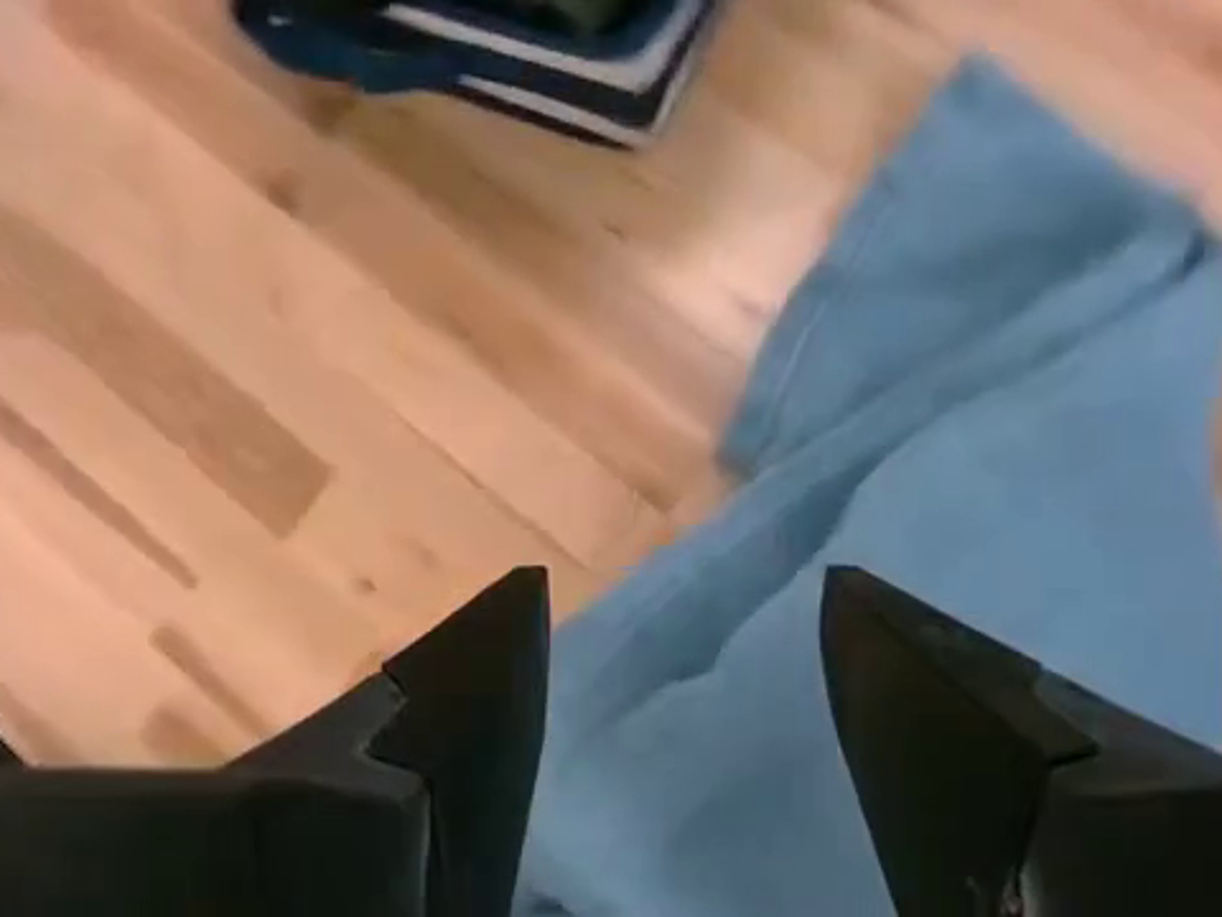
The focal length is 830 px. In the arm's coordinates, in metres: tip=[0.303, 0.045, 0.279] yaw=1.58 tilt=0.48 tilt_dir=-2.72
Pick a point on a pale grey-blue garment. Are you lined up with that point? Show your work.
Pale grey-blue garment: pixel (968, 444)
Going straight down, the gripper lands at: (745, 550)
Offset right in the picture ≈ 0.091 m
Offset up in the picture ≈ 0.045 m
Picture right, in the arm's axes = (cos(yaw), sin(yaw)) = (cos(1.58), sin(1.58)) = (-0.009, 1.000)
Picture up, in the arm's axes = (-sin(yaw), cos(yaw)) = (-1.000, -0.009)
Move = offset right * picture right + offset up * picture up = 0.091 * (-0.009, 1.000) + 0.045 * (-1.000, -0.009) = (-0.046, 0.091) m
New position = tip + move = (0.303, 0.045) + (-0.046, 0.091) = (0.257, 0.136) m
Distance to move = sqrt((-0.046)^2 + 0.091^2) = 0.102 m
Lined up (within 0.02 m)? 0.102 >= 0.02, so no
